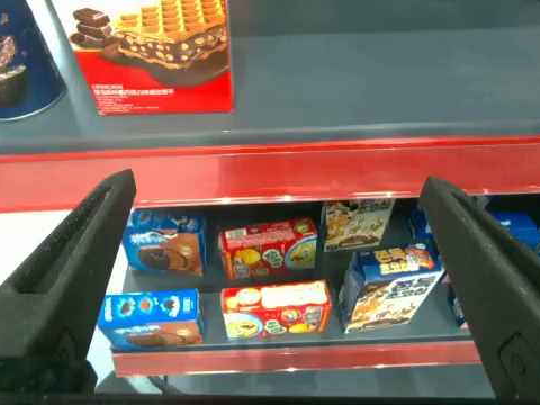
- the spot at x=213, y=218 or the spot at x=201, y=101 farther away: the spot at x=213, y=218
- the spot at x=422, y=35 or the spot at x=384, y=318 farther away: the spot at x=384, y=318
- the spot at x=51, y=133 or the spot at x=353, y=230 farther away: the spot at x=353, y=230
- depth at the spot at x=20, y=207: 23.8 cm
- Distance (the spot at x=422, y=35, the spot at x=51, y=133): 31.4 cm
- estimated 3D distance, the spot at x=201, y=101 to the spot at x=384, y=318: 45.0 cm
